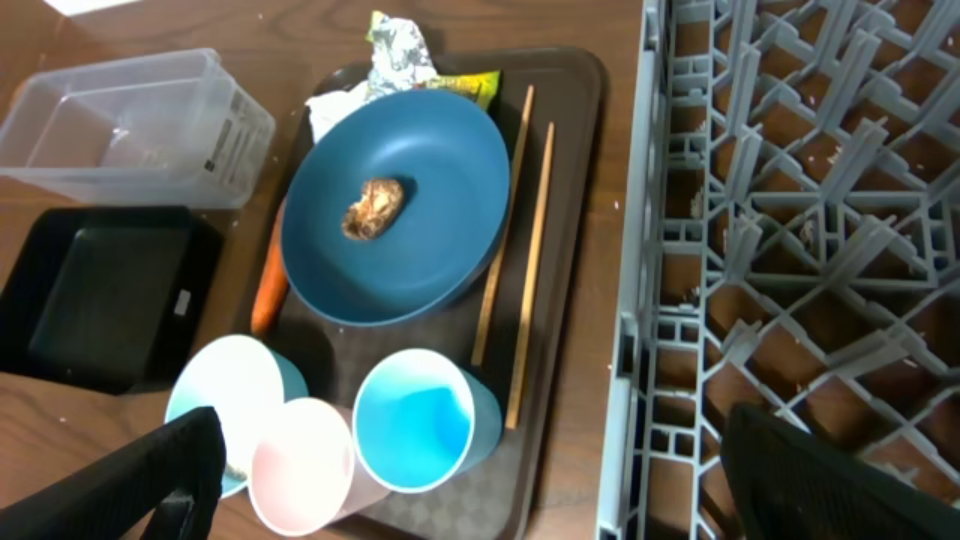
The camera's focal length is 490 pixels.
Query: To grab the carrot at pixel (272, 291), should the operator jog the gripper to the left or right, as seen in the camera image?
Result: left
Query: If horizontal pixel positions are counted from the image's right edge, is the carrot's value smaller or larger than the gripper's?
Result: larger
